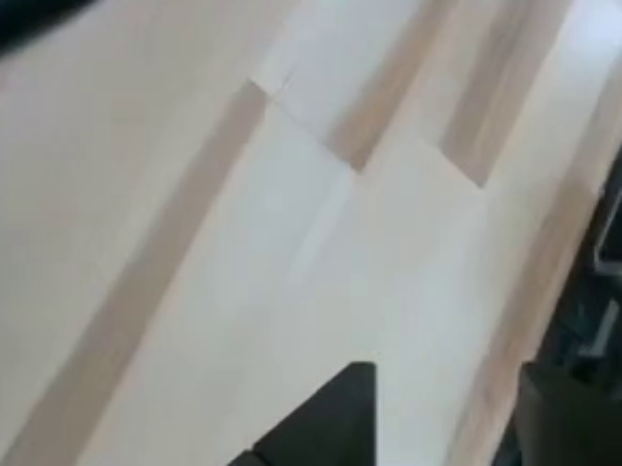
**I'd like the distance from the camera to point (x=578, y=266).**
25.9 cm

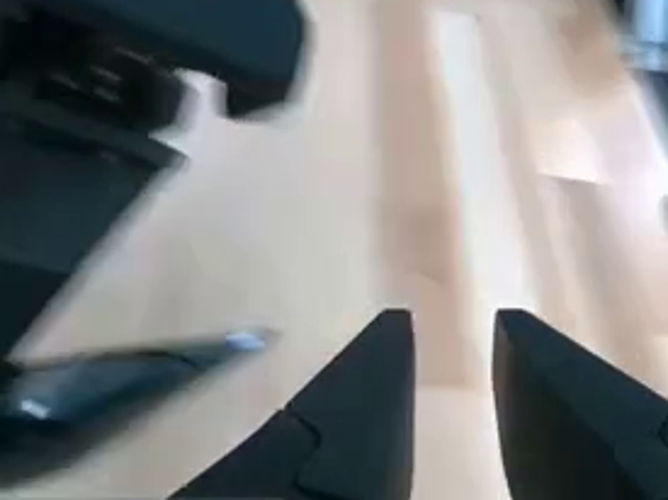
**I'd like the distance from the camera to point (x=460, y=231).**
38.4 cm

